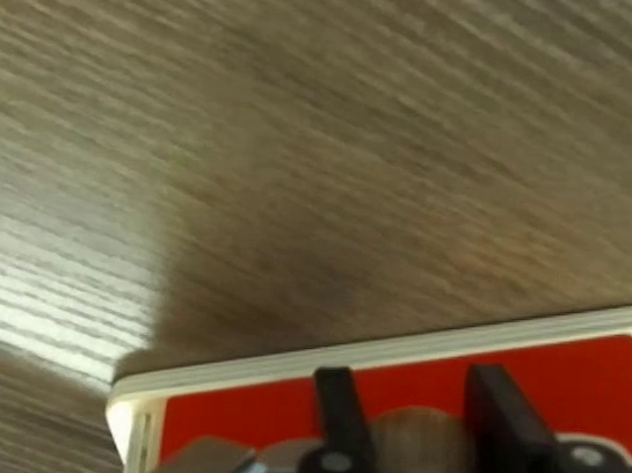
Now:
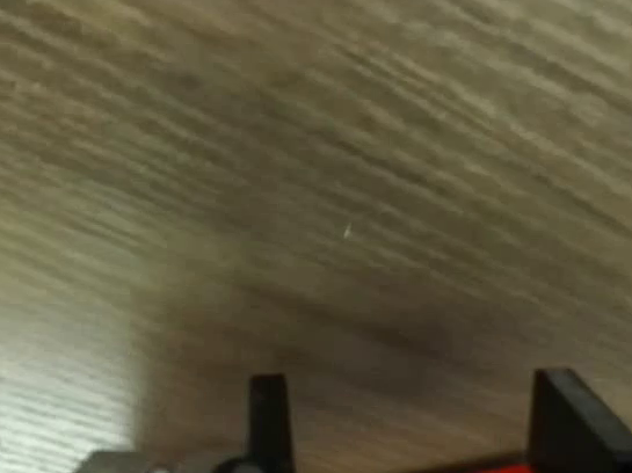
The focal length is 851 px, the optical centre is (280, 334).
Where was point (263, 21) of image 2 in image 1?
out of view
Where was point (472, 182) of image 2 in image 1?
out of view
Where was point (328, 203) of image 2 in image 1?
out of view
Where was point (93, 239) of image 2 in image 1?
out of view
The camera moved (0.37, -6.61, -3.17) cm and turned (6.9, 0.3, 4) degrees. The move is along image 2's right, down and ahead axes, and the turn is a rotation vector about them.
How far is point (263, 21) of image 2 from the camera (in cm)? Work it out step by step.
Same point in image 1: out of view, so can't triangulate
Depth by eye ≈ 16.1 cm
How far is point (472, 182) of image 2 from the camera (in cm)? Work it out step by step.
Same point in image 1: out of view, so can't triangulate
Depth by eye ≈ 17.9 cm
